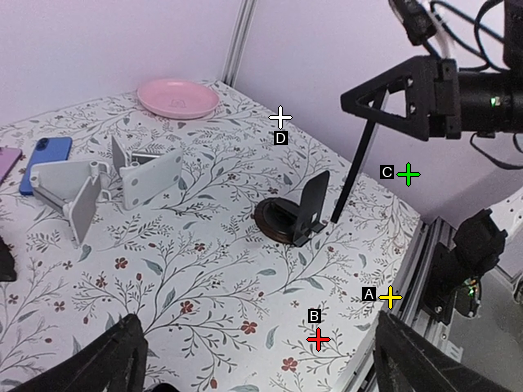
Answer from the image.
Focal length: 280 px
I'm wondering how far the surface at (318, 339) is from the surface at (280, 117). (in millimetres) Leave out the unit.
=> 571
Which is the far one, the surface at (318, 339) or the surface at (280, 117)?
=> surface at (280, 117)
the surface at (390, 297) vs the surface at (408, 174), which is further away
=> surface at (408, 174)
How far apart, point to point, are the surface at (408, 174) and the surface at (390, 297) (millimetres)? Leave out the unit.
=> 354
